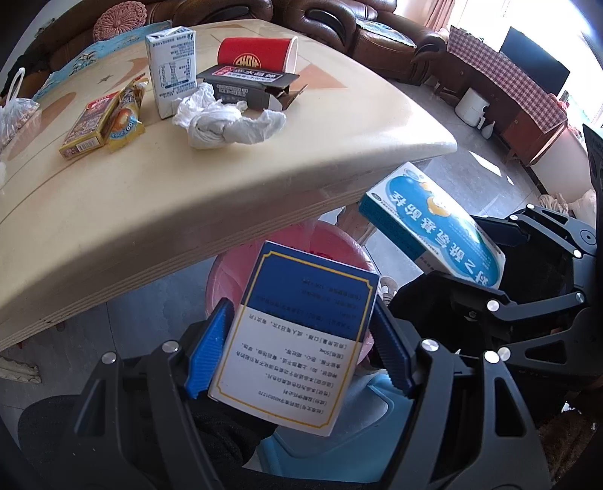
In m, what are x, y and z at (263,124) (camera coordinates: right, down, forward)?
(-0.026, -0.080, 0.141)

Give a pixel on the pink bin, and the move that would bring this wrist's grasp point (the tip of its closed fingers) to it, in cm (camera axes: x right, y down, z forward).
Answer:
(234,264), offset (-10.8, 0.1, 22.8)

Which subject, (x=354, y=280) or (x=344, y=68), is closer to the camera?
(x=354, y=280)

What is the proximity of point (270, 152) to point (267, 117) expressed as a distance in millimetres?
33

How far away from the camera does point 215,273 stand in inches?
12.10

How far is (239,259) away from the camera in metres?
0.366

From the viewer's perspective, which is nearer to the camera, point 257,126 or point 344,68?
point 257,126

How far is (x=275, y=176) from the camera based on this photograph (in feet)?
0.527

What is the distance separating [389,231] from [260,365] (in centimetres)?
10.5

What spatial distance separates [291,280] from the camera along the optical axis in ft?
0.350

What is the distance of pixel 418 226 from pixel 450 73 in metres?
2.381

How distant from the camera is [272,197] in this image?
0.170m

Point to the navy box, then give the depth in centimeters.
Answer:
(298, 339), 9.7 centimeters

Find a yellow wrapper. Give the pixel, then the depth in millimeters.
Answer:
[126, 117], 135 millimeters

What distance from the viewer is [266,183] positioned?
16.0 centimetres

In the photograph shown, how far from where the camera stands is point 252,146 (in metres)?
0.168

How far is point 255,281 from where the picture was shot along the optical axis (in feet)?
0.352

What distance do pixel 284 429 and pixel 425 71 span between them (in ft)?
8.249

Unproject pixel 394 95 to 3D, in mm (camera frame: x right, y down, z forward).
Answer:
(136, -214, 271)

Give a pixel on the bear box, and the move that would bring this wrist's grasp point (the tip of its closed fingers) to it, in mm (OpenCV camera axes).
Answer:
(433, 230), offset (82, -42, -4)

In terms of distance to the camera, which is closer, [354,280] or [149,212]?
[354,280]
